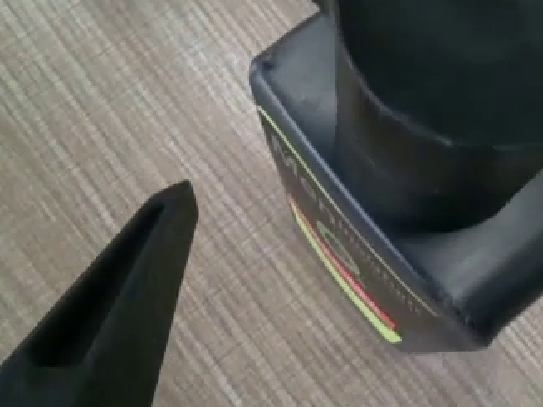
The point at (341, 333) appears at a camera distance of 0.179 meters.
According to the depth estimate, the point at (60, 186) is 0.204 meters from the camera.
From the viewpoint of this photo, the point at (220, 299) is 0.187 meters away.
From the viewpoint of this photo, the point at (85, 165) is 0.205 meters away.
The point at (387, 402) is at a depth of 0.171 meters.
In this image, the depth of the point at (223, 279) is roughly 0.189 meters.
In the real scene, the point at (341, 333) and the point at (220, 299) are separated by 0.042 meters, point to point.
